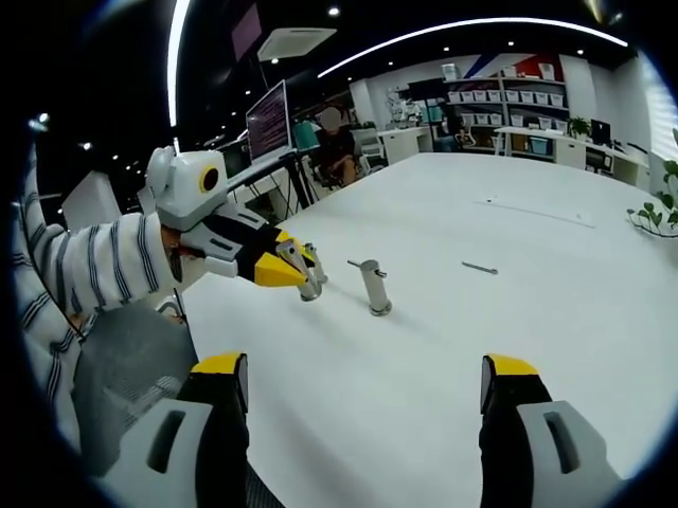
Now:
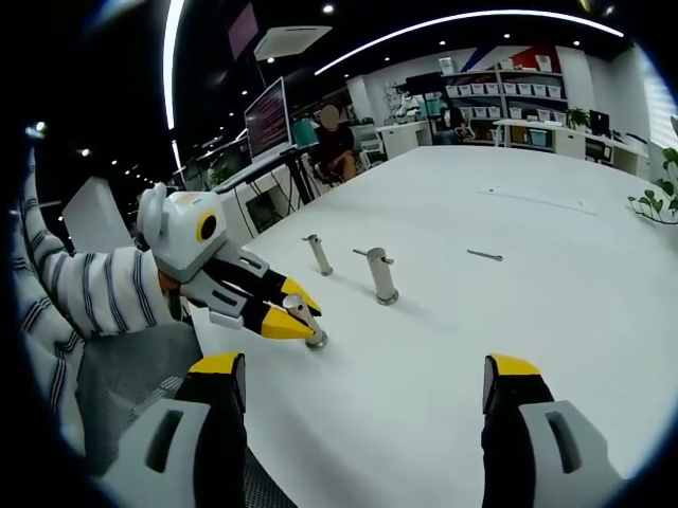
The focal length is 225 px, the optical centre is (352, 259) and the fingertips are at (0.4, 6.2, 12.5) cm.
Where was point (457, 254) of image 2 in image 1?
[452, 266]
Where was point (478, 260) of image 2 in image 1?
[473, 273]
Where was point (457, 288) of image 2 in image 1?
[450, 300]
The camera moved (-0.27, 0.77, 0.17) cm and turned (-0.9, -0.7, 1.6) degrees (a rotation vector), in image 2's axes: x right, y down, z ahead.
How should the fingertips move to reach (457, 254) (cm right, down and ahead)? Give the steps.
Match in image 1: (452, 266)
Lens distortion: small
Without the rotation = (452, 266) rotated by (0.9, 0.7, -1.6) degrees = (455, 260)
Parallax in y = 260 - 254 = 6 px, too small to triangulate
Depth: about 28.4 cm
Right of the camera: about 14.2 cm
Down from the camera: about -0.6 cm
Offset = (right, down, depth) - fingertips = (14.2, -0.6, 28.4) - (0.4, 6.2, 12.5) = (13.8, -6.8, 15.9) cm
Between the fingers? no
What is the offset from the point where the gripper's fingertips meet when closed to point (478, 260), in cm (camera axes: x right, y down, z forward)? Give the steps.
Match in image 1: (473, 273)
Lens distortion: too large to triangulate
Depth: about 26.1 cm
Right of the camera: about 16.4 cm
Down from the camera: about 0.2 cm
Offset = (right, down, depth) - fingertips = (16.4, 0.2, 26.1) - (0.4, 6.2, 12.5) = (16.0, -6.0, 13.6) cm
Between the fingers? no
